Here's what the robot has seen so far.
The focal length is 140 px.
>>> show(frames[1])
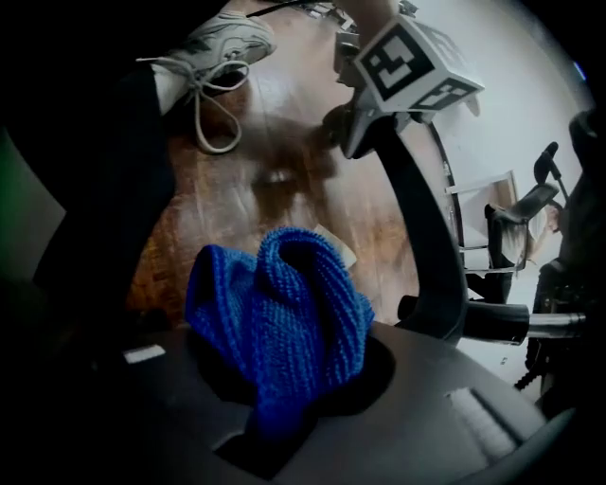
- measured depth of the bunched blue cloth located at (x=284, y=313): 7 centimeters
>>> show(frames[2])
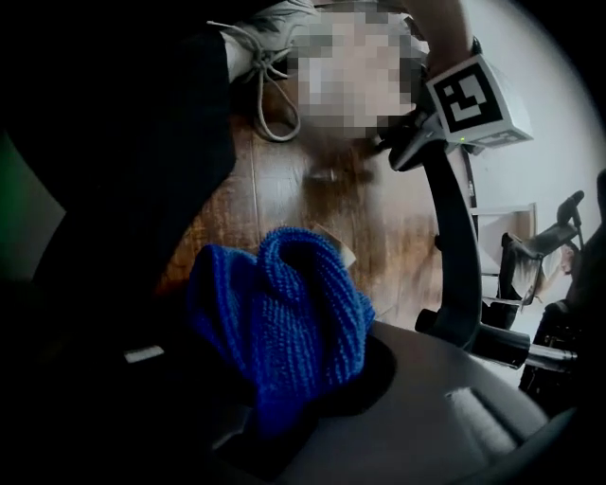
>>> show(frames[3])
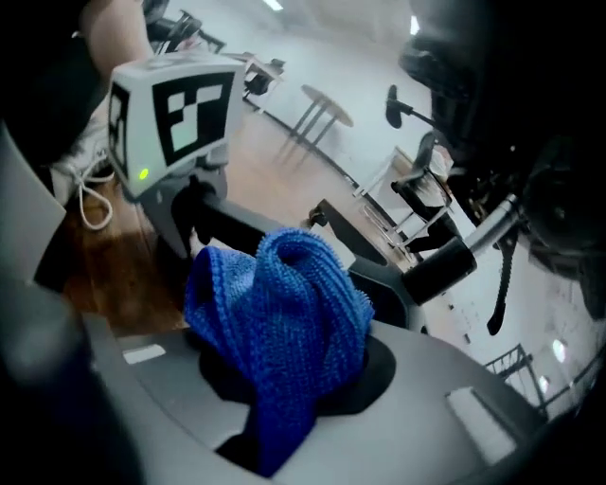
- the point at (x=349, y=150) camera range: 217 centimeters
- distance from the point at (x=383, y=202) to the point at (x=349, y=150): 107 centimeters
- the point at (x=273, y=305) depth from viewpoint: 6 centimeters
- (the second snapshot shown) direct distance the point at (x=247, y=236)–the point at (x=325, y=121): 20 centimeters
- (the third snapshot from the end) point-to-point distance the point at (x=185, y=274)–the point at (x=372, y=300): 31 centimeters
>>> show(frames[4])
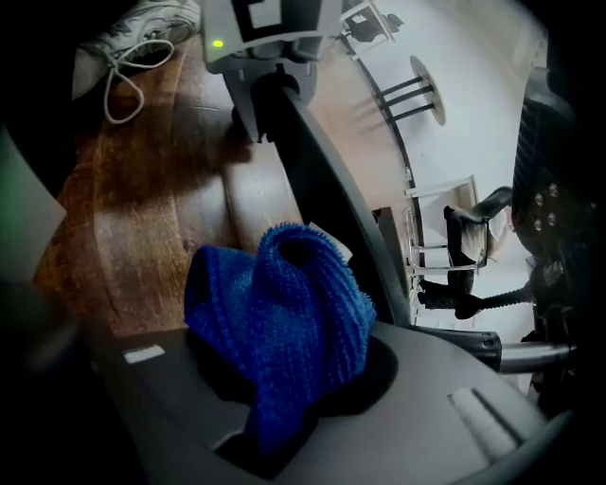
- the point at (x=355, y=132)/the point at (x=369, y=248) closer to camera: the point at (x=369, y=248)
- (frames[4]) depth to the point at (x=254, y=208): 19 centimeters
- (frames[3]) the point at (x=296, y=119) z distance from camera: 213 centimeters
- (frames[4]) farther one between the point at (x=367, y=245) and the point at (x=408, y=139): the point at (x=408, y=139)
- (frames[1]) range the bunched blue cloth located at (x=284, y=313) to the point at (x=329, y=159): 24 centimeters
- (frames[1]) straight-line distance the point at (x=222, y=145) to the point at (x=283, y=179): 9 centimeters
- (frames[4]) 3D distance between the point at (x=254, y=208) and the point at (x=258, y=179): 5 centimeters
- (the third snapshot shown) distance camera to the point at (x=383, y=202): 220 centimeters
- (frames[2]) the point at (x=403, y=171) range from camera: 19 centimeters
